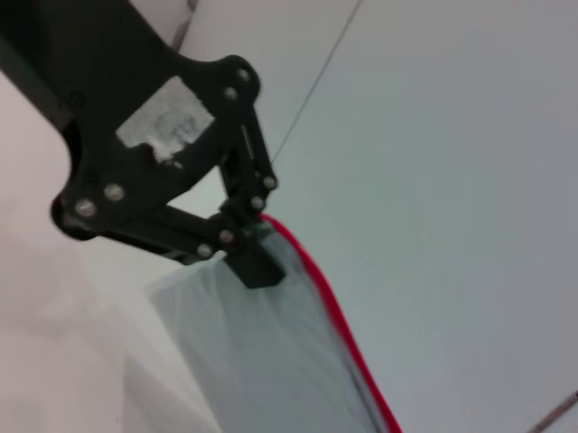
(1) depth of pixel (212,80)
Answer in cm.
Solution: approx. 12.4 centimeters
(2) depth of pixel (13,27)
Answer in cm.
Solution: approx. 10.3 centimeters
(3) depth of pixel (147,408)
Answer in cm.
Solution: approx. 24.9 centimeters
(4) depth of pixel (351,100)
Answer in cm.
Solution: approx. 36.8 centimeters
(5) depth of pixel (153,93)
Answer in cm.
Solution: approx. 11.7 centimeters
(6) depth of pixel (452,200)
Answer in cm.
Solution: approx. 29.9 centimeters
